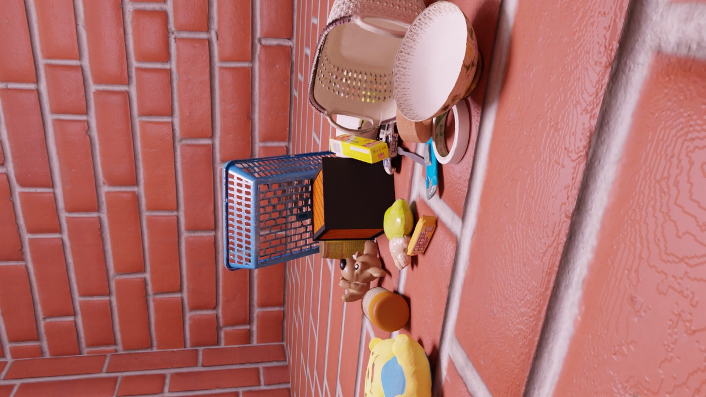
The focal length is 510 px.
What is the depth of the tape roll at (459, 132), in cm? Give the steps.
Endpoints: (459, 101), (459, 162)
Physical size ≈ 8.4 cm
Size in pixels = 162 - 101 = 61 px
Distance from the camera = focal length * physical size / size in pixels = 510 * 8.4 / 61 = 70.2 cm
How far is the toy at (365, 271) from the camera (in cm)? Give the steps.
Endpoints: (375, 241), (343, 301)
Physical size ≈ 14.3 cm
Size in pixels = sqrt((375 - 343)^2 + (301 - 241)^2) = 68 px
Distance from the camera = focal length * physical size / size in pixels = 510 * 14.3 / 68 = 107.2 cm
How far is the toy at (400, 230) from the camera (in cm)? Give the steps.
Endpoints: (398, 198), (398, 269)
Physical size ≈ 12.3 cm
Size in pixels = 269 - 198 = 71 px
Distance from the camera = focal length * physical size / size in pixels = 510 * 12.3 / 71 = 88.4 cm
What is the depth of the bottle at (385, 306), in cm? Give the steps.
Endpoints: (361, 309), (409, 309)
Physical size ≈ 9.1 cm
Size in pixels = 409 - 361 = 48 px
Distance from the camera = focal length * physical size / size in pixels = 510 * 9.1 / 48 = 96.7 cm
